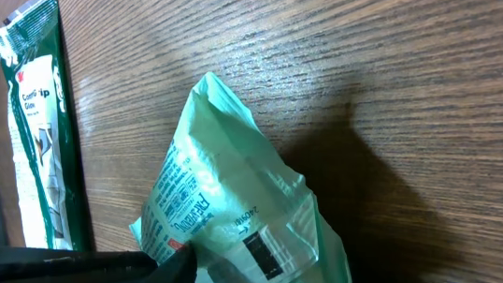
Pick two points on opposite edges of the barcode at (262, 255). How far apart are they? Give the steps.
Actual size ≈ 1.1 cm
Opposite edges: (249, 235), (275, 275)
Size in pixels = √((275 − 249)² + (275 − 235)²) = 48 px
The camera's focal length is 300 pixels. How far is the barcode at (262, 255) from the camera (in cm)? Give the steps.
Distance = focal length × actual size ÷ size in pixels = 300 × 1.1 ÷ 48 = 6.9 cm
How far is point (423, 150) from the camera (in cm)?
7.8
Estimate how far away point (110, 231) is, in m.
0.208
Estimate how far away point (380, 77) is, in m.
0.083
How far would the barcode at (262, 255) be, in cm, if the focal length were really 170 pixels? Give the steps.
Distance = focal length × actual size ÷ size in pixels = 170 × 1.1 ÷ 48 = 3.9 cm
